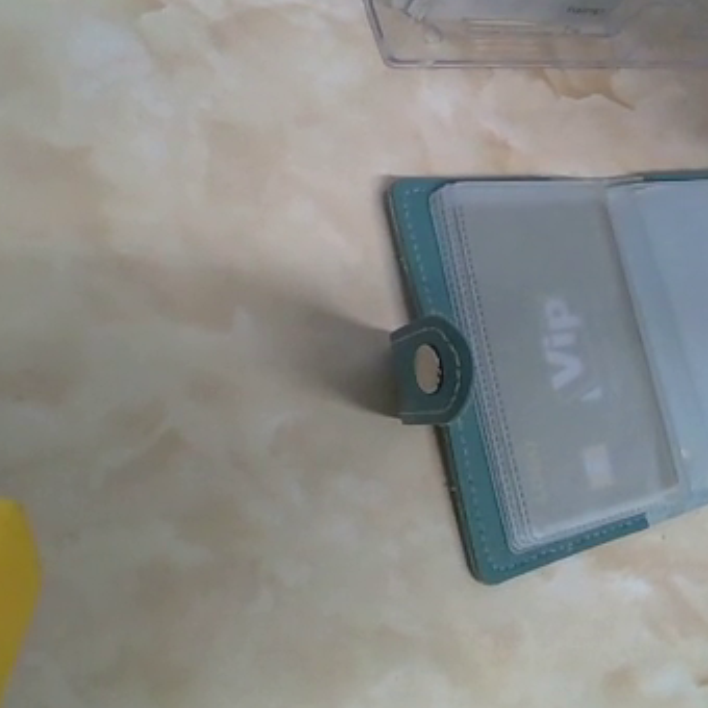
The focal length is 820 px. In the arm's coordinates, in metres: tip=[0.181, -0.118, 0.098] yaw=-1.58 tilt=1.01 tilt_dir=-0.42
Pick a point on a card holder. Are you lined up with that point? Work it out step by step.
Card holder: at (642, 377)
Going straight down, the gripper lands at: (199, 576)
Error right in the image ≈ 0.117 m
Error up in the image ≈ 0.056 m
Image right, in the arm's axes = (cos(yaw), sin(yaw)) = (cos(-1.58), sin(-1.58)) = (-0.009, -1.000)
Image up, in the arm's axes = (-sin(yaw), cos(yaw)) = (1.000, -0.009)
Move = error right · image right + error up · image up = 0.117 · (-0.009, -1.000) + 0.056 · (1.000, -0.009) = (0.055, -0.118) m
New position = tip + move = (0.181, -0.118) + (0.055, -0.118) = (0.236, -0.236) m
Distance to move = √(0.055² + (-0.118)²) = 0.130 m
Lined up (within 0.02 m)? 0.130 ≥ 0.02, so no
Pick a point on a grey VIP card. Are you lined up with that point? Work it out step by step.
Grey VIP card: at (571, 417)
Going straight down, the gripper lands at: (199, 576)
Error right in the image ≈ 0.092 m
Error up in the image ≈ 0.042 m
Image right, in the arm's axes = (cos(yaw), sin(yaw)) = (cos(-1.58), sin(-1.58)) = (-0.009, -1.000)
Image up, in the arm's axes = (-sin(yaw), cos(yaw)) = (1.000, -0.009)
Move = error right · image right + error up · image up = 0.092 · (-0.009, -1.000) + 0.042 · (1.000, -0.009) = (0.041, -0.092) m
New position = tip + move = (0.181, -0.118) + (0.041, -0.092) = (0.222, -0.210) m
Distance to move = √(0.041² + (-0.092)²) = 0.101 m
Lined up (within 0.02 m)? 0.101 ≥ 0.02, so no
